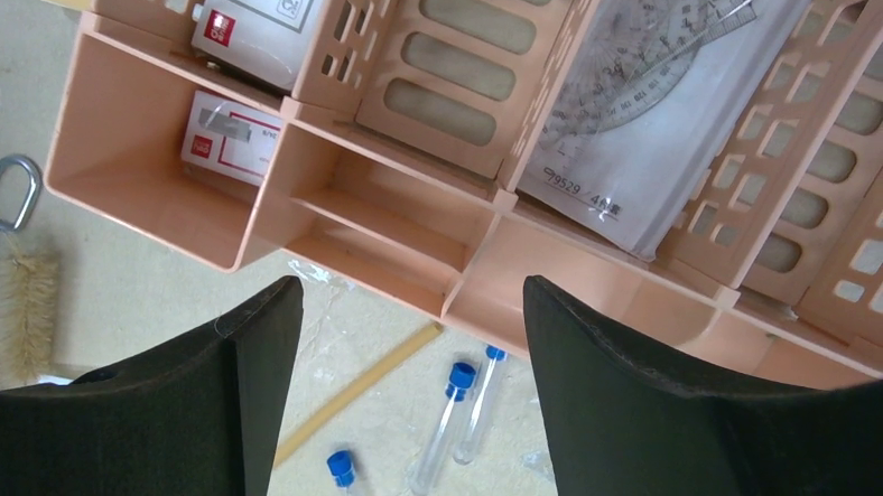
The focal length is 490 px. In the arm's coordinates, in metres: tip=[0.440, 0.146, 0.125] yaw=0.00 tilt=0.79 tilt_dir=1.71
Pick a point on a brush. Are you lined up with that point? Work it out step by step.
Brush: pixel (26, 317)
Where the gripper would land if lowered vertically: (429, 257)
Gap right in the image ≈ -0.242 m
Gap up in the image ≈ -0.049 m
Image right, in the arm's axes = (cos(yaw), sin(yaw)) = (cos(0.00), sin(0.00)) = (1.000, 0.000)
Image up, in the arm's axes = (-sin(yaw), cos(yaw)) = (0.000, 1.000)
Move = gap right · image right + gap up · image up = -0.242 · (1.000, 0.000) + (-0.049) · (0.000, 1.000) = (-0.242, -0.049) m
New position = tip + move = (0.440, 0.146) + (-0.242, -0.049) = (0.198, 0.097) m
Distance to move = √((-0.242)² + (-0.049)²) = 0.247 m
Lined up (within 0.02 m)? 0.247 ≥ 0.02, so no
